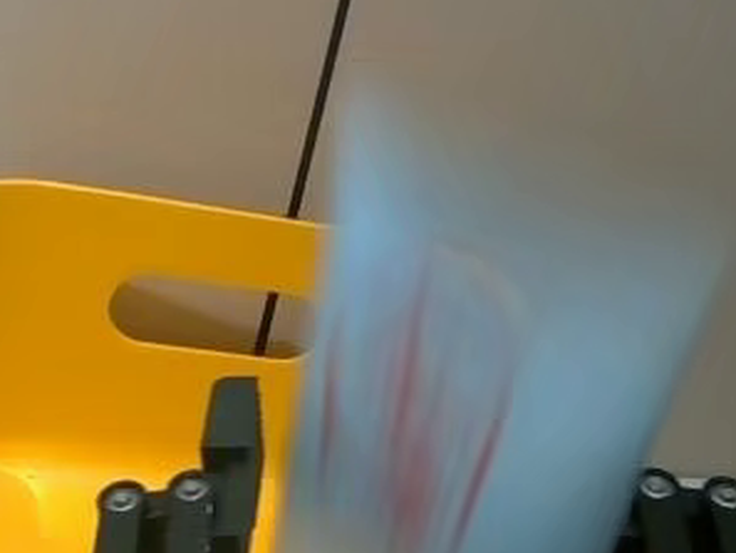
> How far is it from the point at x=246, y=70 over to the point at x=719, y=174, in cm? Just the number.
20.2
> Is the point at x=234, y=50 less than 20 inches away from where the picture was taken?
yep
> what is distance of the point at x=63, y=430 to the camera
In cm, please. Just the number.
37.8
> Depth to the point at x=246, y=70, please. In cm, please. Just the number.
33.6
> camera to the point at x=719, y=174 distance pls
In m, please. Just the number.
0.403
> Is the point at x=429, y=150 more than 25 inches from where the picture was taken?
nope
